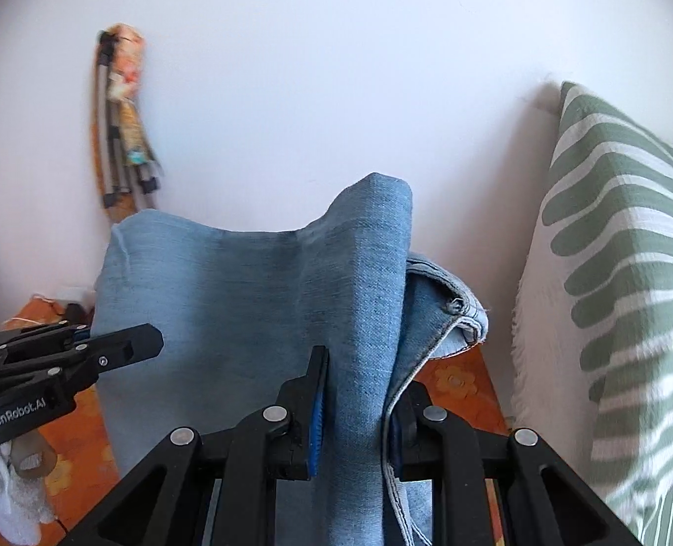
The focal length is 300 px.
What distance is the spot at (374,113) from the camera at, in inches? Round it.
14
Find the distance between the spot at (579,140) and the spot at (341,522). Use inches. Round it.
17
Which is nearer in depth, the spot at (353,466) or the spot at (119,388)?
spot at (353,466)
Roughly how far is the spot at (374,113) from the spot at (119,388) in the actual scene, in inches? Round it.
15
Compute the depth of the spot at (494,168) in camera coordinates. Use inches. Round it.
14
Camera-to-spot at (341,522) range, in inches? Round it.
3
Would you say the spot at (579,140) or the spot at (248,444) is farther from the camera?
spot at (579,140)
